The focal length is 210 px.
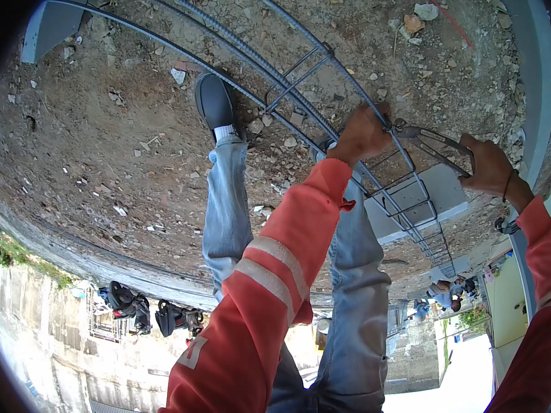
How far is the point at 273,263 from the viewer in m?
0.205

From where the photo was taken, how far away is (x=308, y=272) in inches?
9.39

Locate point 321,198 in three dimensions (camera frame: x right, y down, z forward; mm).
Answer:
(58, -10, 261)

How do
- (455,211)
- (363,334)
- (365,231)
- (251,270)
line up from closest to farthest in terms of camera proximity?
(251,270), (363,334), (365,231), (455,211)

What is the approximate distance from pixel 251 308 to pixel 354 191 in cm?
39.7

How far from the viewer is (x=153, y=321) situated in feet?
18.266

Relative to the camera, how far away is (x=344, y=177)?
0.914ft

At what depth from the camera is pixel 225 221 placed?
45.0 centimetres

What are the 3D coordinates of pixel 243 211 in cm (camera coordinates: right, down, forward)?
(-7.2, 1.2, 47.8)

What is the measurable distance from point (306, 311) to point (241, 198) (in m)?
0.307

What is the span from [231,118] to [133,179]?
621mm

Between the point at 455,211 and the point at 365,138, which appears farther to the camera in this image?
the point at 455,211

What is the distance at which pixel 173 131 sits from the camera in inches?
23.31

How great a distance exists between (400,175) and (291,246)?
0.733 meters

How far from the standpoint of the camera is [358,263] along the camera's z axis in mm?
406

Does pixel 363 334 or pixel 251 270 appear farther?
pixel 363 334

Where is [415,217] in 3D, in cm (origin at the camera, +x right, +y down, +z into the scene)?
(53.2, 4.0, 67.7)

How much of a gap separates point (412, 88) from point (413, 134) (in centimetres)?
30.5

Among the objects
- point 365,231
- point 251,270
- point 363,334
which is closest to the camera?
point 251,270

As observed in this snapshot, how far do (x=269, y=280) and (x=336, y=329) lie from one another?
26.6 centimetres

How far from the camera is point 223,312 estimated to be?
18.4 centimetres

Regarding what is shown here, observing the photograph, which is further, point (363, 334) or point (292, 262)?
point (363, 334)

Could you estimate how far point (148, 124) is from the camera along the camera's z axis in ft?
1.831
